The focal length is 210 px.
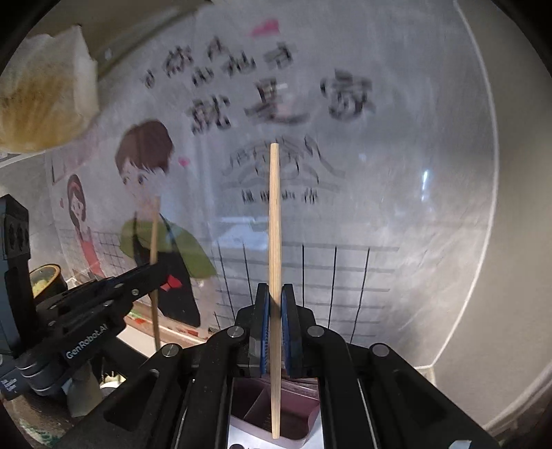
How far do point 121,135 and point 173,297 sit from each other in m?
0.337

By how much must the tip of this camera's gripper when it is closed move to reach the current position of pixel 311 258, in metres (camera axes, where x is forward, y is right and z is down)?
(0.136, 0.045, -0.006)

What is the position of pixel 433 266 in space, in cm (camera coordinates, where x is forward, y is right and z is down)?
(21.9, 20.6, 4.1)

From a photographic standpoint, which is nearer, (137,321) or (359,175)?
(359,175)

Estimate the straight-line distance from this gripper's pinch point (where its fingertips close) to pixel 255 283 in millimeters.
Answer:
182

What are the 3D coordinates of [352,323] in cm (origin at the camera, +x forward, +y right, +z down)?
(28.5, 11.5, 13.4)

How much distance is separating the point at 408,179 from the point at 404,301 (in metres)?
0.166

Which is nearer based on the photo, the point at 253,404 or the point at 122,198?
the point at 253,404

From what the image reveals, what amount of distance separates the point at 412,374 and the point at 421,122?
0.773 ft

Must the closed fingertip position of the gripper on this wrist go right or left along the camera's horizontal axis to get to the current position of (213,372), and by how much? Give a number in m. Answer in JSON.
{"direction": "left", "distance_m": 0.022}

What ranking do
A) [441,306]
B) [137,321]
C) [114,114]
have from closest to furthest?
[441,306], [114,114], [137,321]

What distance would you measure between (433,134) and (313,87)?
0.473ft

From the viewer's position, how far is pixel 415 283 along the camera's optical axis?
9.22 inches

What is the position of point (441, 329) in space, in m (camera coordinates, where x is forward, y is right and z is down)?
(0.243, 0.272, 0.155)

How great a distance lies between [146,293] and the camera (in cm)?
13.9

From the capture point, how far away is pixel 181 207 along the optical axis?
296mm

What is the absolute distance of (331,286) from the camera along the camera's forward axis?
0.271 m

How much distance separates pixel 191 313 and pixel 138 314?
245mm

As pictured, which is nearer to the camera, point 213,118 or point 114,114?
point 213,118

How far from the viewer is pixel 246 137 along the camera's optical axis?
23.2cm

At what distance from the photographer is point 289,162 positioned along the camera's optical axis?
23.0 centimetres

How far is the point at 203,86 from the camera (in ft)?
0.719

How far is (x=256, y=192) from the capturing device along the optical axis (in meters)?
0.254

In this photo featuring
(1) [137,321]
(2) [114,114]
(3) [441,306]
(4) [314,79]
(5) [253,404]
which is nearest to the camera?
(4) [314,79]

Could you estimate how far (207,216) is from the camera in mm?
288

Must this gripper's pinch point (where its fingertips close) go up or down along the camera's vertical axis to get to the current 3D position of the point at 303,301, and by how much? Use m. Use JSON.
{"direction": "down", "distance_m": 0.059}

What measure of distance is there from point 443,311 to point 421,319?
39 millimetres
